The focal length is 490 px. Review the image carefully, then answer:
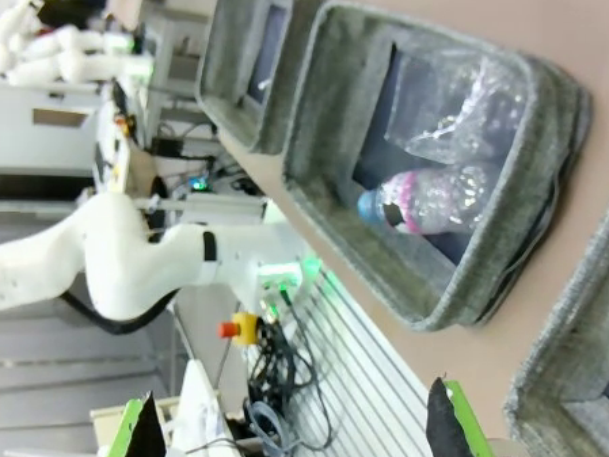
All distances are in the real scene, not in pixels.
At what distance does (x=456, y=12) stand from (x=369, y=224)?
0.239 meters

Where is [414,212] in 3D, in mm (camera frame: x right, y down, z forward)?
(93, -15, 416)

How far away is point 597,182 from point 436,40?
209mm

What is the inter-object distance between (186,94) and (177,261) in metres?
1.582

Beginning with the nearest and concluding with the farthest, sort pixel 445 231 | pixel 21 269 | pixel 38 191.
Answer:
pixel 445 231, pixel 21 269, pixel 38 191

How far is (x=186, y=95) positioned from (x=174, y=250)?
159.5 centimetres

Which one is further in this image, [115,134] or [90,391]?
[90,391]

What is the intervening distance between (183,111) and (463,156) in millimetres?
2150

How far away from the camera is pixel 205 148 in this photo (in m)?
2.390

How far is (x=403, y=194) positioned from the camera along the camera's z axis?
0.426m

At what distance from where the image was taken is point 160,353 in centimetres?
394.5

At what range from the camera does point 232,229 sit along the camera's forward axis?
0.909m

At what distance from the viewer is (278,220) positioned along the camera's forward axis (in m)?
1.005

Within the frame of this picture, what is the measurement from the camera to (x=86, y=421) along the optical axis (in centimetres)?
313.5

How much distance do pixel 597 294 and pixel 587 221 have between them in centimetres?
5.9

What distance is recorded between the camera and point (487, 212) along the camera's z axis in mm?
321

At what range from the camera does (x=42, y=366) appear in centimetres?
330.7

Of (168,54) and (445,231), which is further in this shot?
(168,54)

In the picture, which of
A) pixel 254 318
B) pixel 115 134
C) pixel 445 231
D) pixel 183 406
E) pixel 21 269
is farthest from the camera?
pixel 115 134

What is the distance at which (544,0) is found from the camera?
13.89 inches

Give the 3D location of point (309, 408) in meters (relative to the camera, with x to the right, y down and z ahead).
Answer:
(0.012, 0.340, 0.902)

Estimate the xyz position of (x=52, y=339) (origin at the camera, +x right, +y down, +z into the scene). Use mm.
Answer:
(-2015, 863, 3563)
